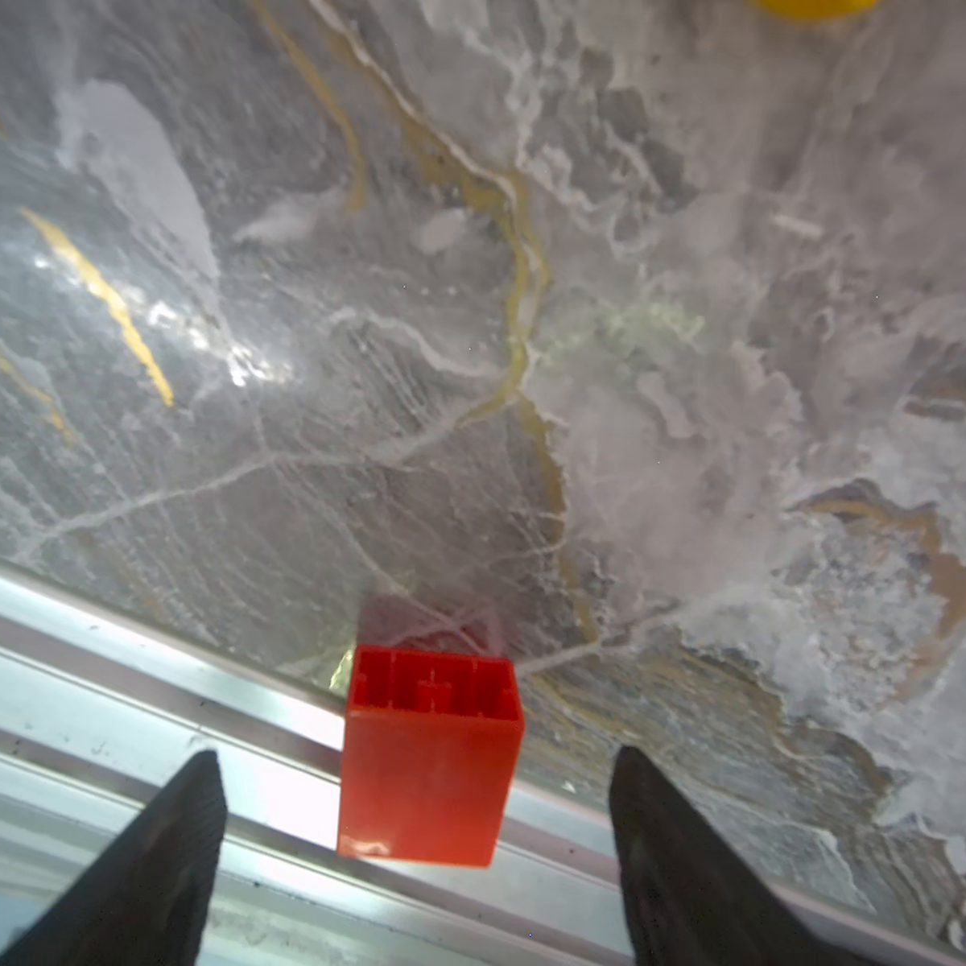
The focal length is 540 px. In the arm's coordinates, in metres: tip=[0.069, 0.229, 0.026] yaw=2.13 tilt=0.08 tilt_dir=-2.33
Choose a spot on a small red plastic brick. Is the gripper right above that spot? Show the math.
Small red plastic brick: at (428, 710)
Spot straight below the gripper: (412, 765)
Offset right in the image: about 0.003 m
Offset up in the image: about 0.008 m
Image right, in the arm's axes = (cos(yaw), sin(yaw)) = (cos(2.13), sin(2.13)) = (-0.531, 0.848)
Image up, in the arm's axes = (-sin(yaw), cos(yaw)) = (-0.848, -0.531)
Move = offset right * image right + offset up * image up = 0.003 * (-0.531, 0.848) + 0.008 * (-0.848, -0.531) = (-0.008, -0.002) m
Goal = tip + move = (0.069, 0.229) + (-0.008, -0.002) = (0.061, 0.227) m
Length of the move = sqrt((-0.008)^2 + (-0.002)^2) = 0.008 m
Lined up (within 0.02 m)? 0.008 < 0.02, so yes
